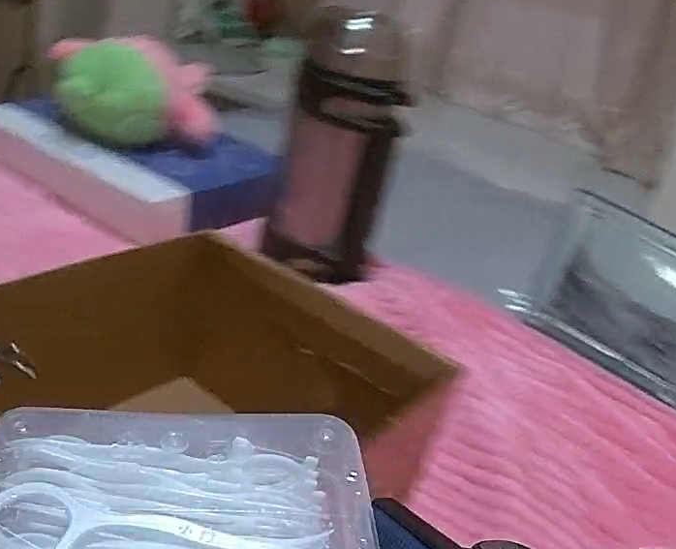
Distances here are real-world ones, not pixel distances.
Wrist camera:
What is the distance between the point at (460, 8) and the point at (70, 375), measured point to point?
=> Around 191.7 centimeters.
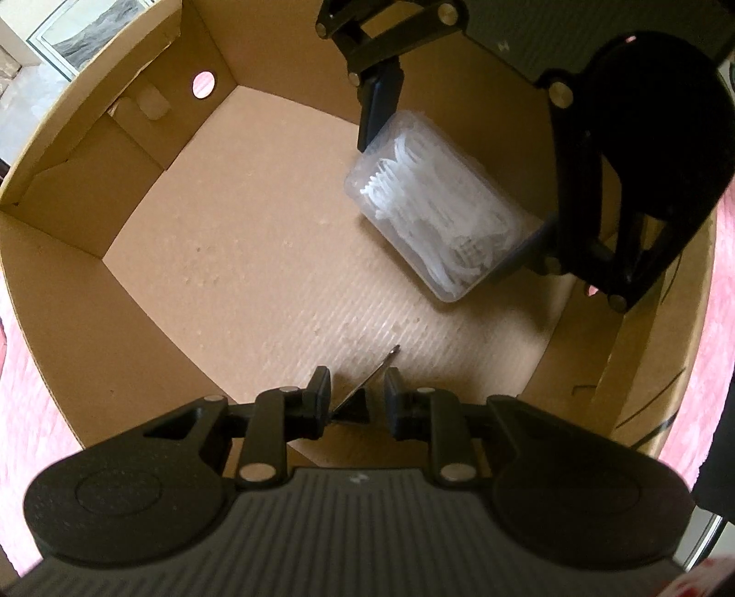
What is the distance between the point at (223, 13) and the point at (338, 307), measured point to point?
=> Around 22.2 centimeters.
